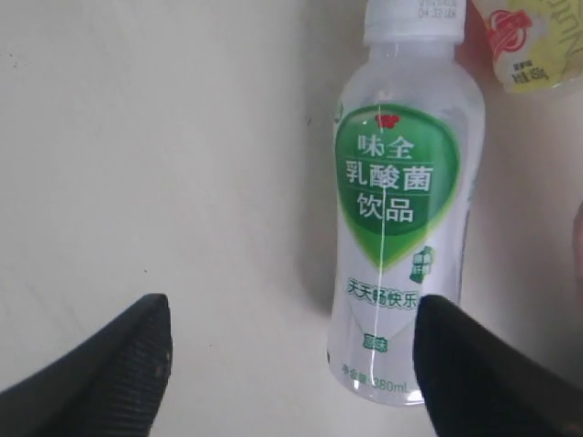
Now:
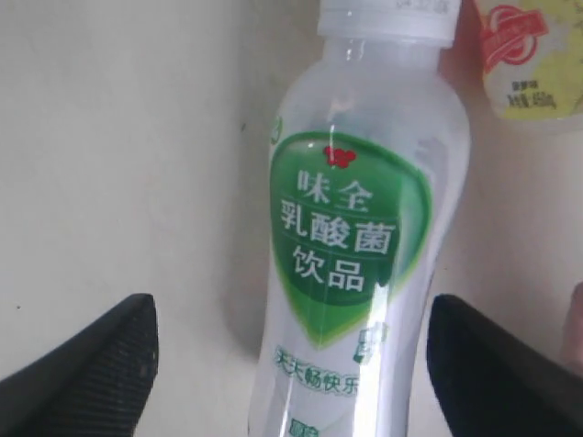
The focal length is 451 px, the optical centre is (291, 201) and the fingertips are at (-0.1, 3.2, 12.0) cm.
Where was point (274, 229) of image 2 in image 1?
[341, 185]
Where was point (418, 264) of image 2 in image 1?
[454, 199]
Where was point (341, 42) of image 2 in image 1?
[381, 46]
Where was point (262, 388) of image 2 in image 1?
[338, 315]
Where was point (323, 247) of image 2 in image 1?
[380, 190]
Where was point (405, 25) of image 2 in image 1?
[425, 28]
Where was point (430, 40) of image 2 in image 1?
[445, 37]
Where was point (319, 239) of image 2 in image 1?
[376, 184]
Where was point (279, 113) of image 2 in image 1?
[340, 100]
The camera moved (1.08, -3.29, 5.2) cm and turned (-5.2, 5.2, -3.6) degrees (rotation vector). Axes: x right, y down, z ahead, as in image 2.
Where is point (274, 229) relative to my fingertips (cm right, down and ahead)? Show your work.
Same point in image 1: (341, 185)
Lens distortion: small
Without the rotation = (341, 185) rotated by (5.2, -5.2, 3.6) degrees = (302, 146)
Parallax in y = 146 − 229 = -83 px
Pixels from centre = 146 − 201 = -55 px
Depth = (focal length × move down − pixels from centre × move ahead) ÷ parallax = (451 × (-3.29) − (-55) × 5.2) ÷ (-83) = (-1483.79 − (-286)) ÷ (-83) = -1197.79 ÷ (-83) = 14.4 cm
Right of the camera = (x − centre x) × depth ÷ focal length = (274 − 291) × 14.4 ÷ 451 = -0.5 cm
Down from the camera = (y − centre y) × depth ÷ focal length = (229 − 201) × 14.4 ÷ 451 = 0.9 cm
Offset = (right, down, depth) − fingertips = (-0.5, 0.9, 14.4) − (-0.1, 3.2, 12.0) = (-0.4, -2.3, 2.4) cm
Between the fingers? no
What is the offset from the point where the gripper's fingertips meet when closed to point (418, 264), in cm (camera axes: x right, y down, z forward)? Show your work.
Same point in image 1: (454, 199)
Lens distortion: small
Without the rotation = (454, 199) rotated by (5.2, -5.2, 3.6) degrees = (411, 167)
Parallax in y = 167 − 264 = -97 px
Pixels from centre = 167 − 201 = -34 px
Depth = (focal length × move down − pixels from centre × move ahead) ÷ parallax = (451 × (-3.29) − (-34) × 5.2) ÷ (-97) = (-1483.79 − (-176.8)) ÷ (-97) = -1306.99 ÷ (-97) = 13.5 cm
Right of the camera = (x − centre x) × depth ÷ focal length = (418 − 291) × 13.5 ÷ 451 = 3.8 cm
Down from the camera = (y − centre y) × depth ÷ focal length = (264 − 201) × 13.5 ÷ 451 = 1.9 cm
Offset = (right, down, depth) − fingertips = (3.8, 1.9, 13.5) − (-0.1, 3.2, 12.0) = (3.9, -1.3, 1.5) cm
Between the fingers? no
